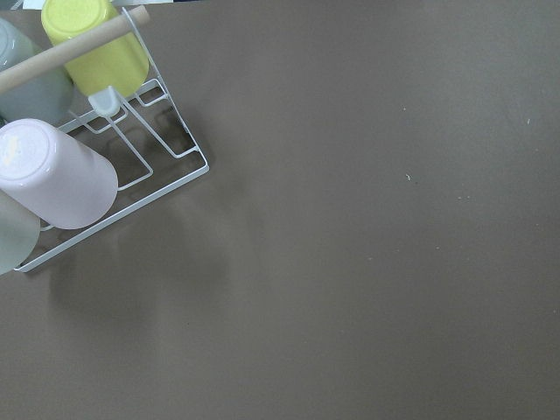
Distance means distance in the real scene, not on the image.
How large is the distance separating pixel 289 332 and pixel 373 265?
112mm

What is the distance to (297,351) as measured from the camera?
40.5 centimetres

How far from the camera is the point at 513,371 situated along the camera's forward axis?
0.400m

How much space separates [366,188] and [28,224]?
1.082ft

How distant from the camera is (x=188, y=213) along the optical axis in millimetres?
446

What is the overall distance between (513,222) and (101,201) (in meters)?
0.419

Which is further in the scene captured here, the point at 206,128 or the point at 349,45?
the point at 349,45

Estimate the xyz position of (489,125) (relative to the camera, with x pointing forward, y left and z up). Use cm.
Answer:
(47.8, -24.6, 10.2)

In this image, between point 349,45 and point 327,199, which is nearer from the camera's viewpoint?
point 327,199

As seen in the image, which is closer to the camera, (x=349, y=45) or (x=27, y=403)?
(x=27, y=403)

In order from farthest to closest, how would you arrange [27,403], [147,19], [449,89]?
[449,89] → [27,403] → [147,19]

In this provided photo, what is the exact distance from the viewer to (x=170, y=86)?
49.1 centimetres

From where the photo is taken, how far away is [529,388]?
1.298 ft

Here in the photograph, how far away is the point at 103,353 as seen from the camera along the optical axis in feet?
1.325

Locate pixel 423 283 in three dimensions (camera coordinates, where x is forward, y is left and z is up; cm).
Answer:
(42.5, -15.0, -7.5)

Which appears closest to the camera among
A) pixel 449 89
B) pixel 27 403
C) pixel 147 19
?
pixel 147 19

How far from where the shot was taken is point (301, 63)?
1.646 feet

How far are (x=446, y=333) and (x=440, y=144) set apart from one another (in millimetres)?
210

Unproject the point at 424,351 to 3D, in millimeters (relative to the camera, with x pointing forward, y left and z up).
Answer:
(406, -144, -139)

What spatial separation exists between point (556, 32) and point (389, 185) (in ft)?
1.018

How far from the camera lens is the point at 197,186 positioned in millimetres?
455

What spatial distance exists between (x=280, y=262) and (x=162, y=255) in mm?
126

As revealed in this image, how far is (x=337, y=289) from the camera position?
1.387 ft
